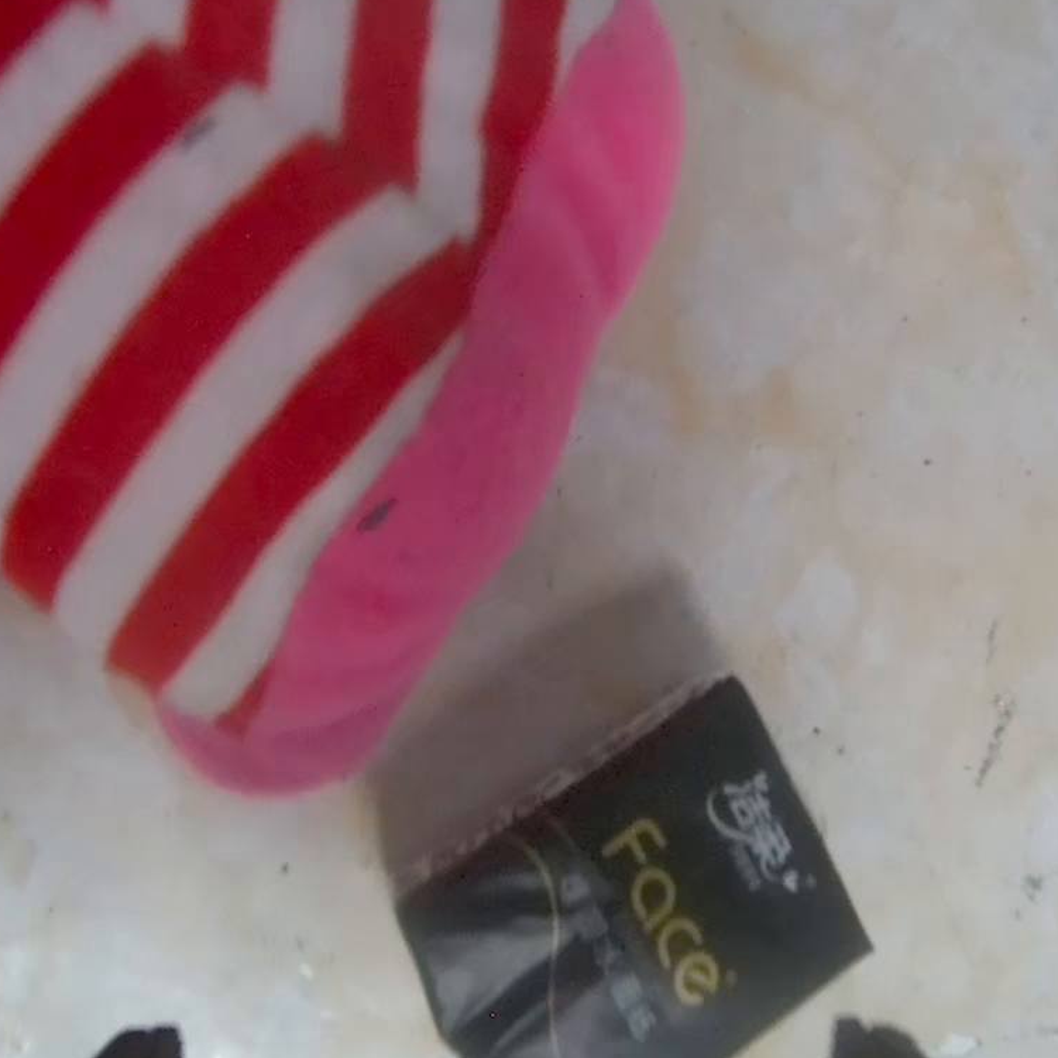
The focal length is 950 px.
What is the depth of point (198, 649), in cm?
8.1
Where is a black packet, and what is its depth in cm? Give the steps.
Pixel: (648, 919)
Opposite edges: (460, 1057), (802, 803)
Apparent span = sqrt((802 - 460)^2 + (1057 - 803)^2) = 426 px
Real span ≈ 6.1 cm
Depth = focal length * real span / apparent span = 950 * 6.1 / 426 = 13.6 cm
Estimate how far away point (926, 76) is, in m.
0.181
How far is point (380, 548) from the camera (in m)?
0.081
